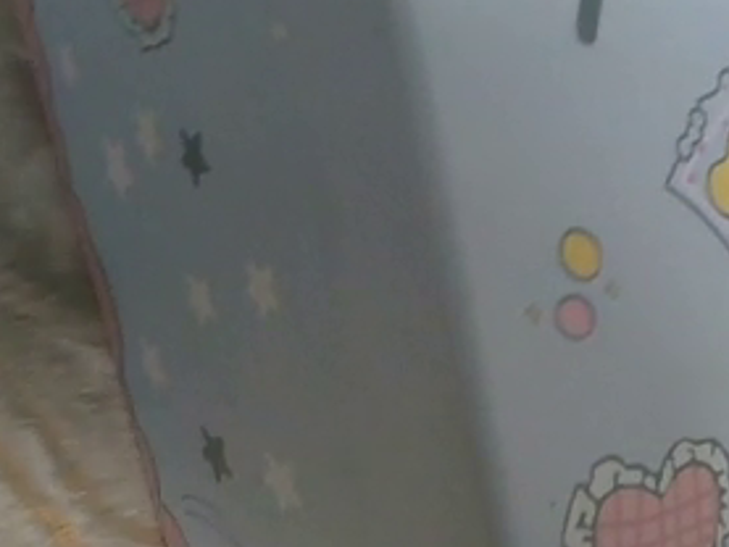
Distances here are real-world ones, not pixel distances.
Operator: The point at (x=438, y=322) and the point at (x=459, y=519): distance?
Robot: 1.5 centimetres
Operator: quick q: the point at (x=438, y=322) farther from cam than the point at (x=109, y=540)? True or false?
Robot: false
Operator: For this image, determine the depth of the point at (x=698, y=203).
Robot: 7.9 centimetres
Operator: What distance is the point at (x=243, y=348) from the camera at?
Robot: 9.4 centimetres
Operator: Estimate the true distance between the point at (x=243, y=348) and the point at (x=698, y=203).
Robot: 4.1 centimetres
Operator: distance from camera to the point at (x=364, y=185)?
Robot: 7.1 centimetres
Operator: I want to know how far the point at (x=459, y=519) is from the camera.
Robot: 7.2 centimetres
